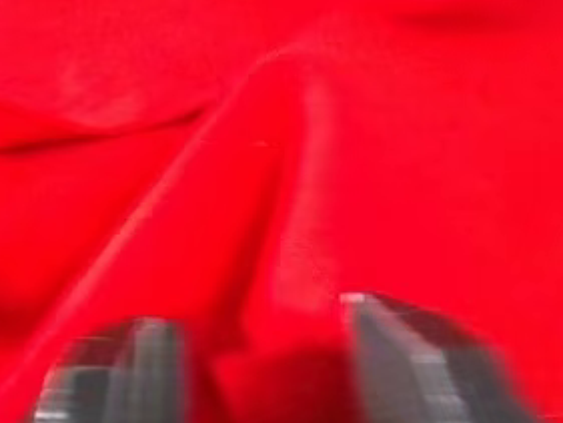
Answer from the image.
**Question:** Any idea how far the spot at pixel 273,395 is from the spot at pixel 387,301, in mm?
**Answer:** 22 mm

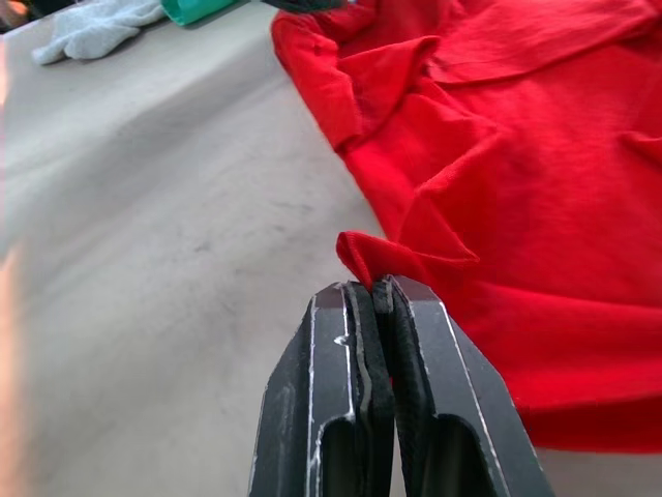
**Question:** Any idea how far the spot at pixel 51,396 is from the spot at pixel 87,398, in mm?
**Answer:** 19 mm

